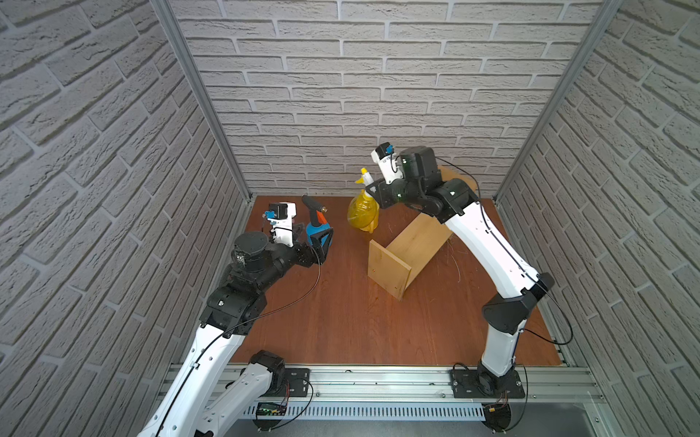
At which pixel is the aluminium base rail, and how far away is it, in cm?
(349, 385), 77.4 cm
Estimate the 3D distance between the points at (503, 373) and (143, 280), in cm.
91.9
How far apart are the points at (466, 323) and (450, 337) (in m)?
0.08
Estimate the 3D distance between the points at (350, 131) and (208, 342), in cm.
83.3
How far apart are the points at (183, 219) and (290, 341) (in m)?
0.51
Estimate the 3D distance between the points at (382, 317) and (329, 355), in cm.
20.5
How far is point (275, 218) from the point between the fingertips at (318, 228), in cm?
13.8
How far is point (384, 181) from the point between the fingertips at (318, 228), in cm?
19.4
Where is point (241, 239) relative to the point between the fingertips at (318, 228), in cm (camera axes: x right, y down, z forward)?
-10.6, 1.5, -18.1
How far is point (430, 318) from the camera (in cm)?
88.0
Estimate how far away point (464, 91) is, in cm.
89.6
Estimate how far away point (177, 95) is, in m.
0.79
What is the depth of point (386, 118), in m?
0.97
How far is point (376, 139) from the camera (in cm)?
104.5
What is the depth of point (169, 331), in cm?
76.8
